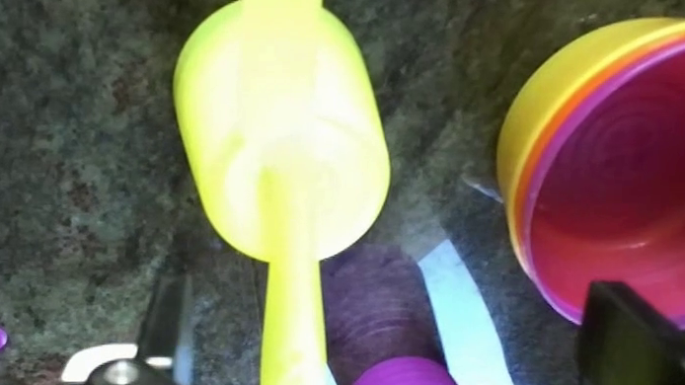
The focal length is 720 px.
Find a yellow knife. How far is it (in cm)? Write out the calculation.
Position in the image: (287, 117)
Edges: (188, 163), (382, 127)
Span in the image = √((382 − 188)² + (163 − 127)²) = 197 px
Physical span ≈ 6.0 cm
Distance = focal length × physical span ÷ span in the image = 720 × 6.0 ÷ 197 = 21.9 cm
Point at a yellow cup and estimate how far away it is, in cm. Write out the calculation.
Position in the image: (352, 138)
Edges: (189, 163), (382, 127)
Span in the image = √((382 − 189)² + (163 − 127)²) = 196 px
Physical span ≈ 6.0 cm
Distance = focal length × physical span ÷ span in the image = 720 × 6.0 ÷ 196 = 22.0 cm
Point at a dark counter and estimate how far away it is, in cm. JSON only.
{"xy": [6, 128], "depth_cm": 28.5}
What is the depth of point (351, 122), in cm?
20.6
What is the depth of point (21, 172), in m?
0.294
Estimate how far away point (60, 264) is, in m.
0.318
